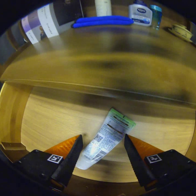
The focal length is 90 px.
[request] Which sits in front relative to the camera, the point at (x=115, y=111) or the point at (x=44, y=154)?
[reply] point at (x=44, y=154)
[request] Camera-wise, the point at (x=31, y=124) or the point at (x=121, y=123), which is closer?
[reply] point at (x=121, y=123)
[request] distance from camera to the point at (x=77, y=127)? (in millimeters) Number only.
[reply] 173
[request] What's the distance from my viewpoint to the point at (x=154, y=106)? (in millimeters) Number only.
[reply] 164
[request] How far off is the point at (x=160, y=113) from whoever took this picture? (in millimeters) Number only.
[reply] 156
